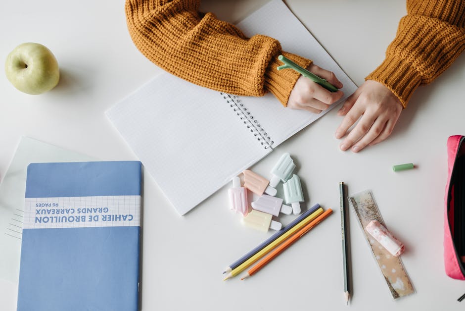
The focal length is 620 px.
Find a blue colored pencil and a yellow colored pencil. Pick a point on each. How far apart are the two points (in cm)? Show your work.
Blue colored pencil: pixel (271, 238), depth ≈ 89.9 cm
Yellow colored pencil: pixel (273, 244), depth ≈ 89.4 cm
Gap in the image plane ≈ 0.8 cm
Depth gap = 89.9 − 89.4 = 0.5 cm
Total distance = √(gap in the image plane² + depth gap²) = √(0.8² + 0.5²) = 0.9 cm
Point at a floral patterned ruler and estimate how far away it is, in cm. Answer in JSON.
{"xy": [378, 251], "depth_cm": 88.6}
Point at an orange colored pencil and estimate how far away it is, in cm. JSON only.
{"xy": [287, 244], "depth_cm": 89.2}
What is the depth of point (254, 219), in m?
0.904
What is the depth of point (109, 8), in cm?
99.8
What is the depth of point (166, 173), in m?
0.925
